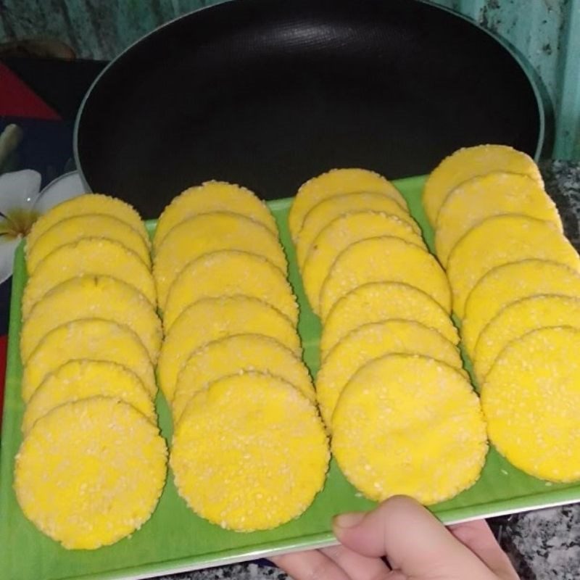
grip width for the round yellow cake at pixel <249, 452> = 67 millimetres
